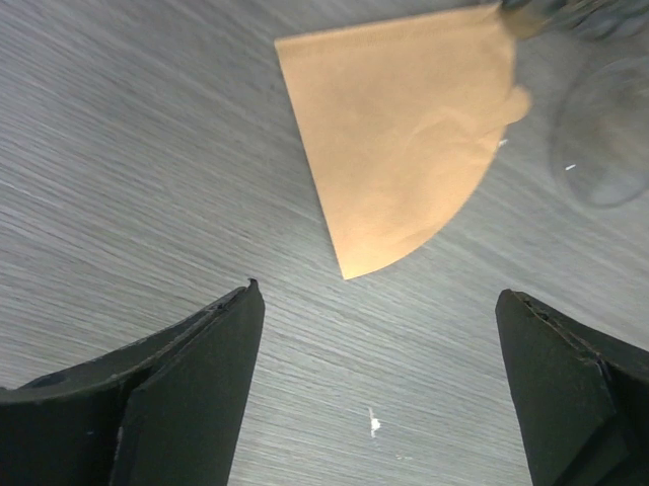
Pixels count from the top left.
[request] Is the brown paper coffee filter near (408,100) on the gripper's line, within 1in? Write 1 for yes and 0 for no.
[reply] 1
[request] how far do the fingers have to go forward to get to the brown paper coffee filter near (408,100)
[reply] Roughly 0.107m.
